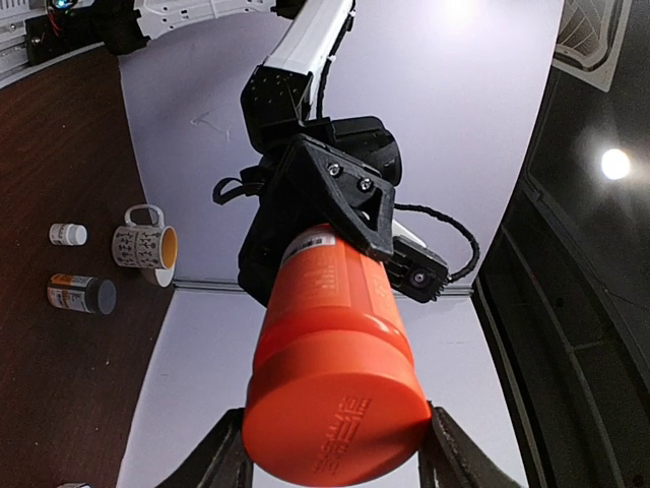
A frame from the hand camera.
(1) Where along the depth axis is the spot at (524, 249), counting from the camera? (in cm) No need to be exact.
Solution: ~324 centimetres
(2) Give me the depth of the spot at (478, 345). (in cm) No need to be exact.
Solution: ~91 centimetres
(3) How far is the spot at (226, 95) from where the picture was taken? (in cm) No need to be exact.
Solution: ~66 centimetres
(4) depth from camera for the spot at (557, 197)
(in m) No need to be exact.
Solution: ~2.78 metres
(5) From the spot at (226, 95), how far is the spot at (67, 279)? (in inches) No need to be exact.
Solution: ~19 inches
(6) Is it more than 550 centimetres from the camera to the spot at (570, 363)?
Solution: no
